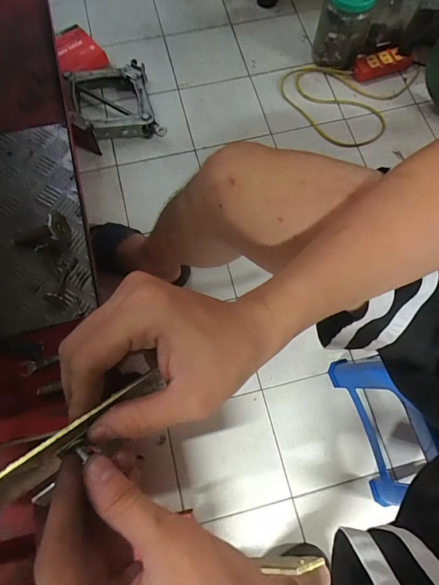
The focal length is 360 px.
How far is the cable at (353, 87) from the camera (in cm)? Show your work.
Edges: (280, 78), (414, 82)
Physical span ≈ 35.1 cm
Span in the image = √((414 - 280)² + (82 - 78)²) = 134 px
Distance = focal length × physical span / span in the image = 360 × 35.1 / 134 = 94.3 cm
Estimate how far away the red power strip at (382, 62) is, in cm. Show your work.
Edges: (353, 74), (412, 57)
Physical span ≈ 16.3 cm
Span in the image = √((412 - 353)² + (74 - 57)²) = 61 px
Distance = focal length × physical span / span in the image = 360 × 16.3 / 61 = 96.2 cm
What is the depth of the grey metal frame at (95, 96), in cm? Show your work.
Edges: (71, 114), (149, 97)
Physical span ≈ 19.9 cm
Span in the image = √((149 - 71)² + (114 - 97)²) = 80 px
Distance = focal length × physical span / span in the image = 360 × 19.9 / 80 = 89.5 cm
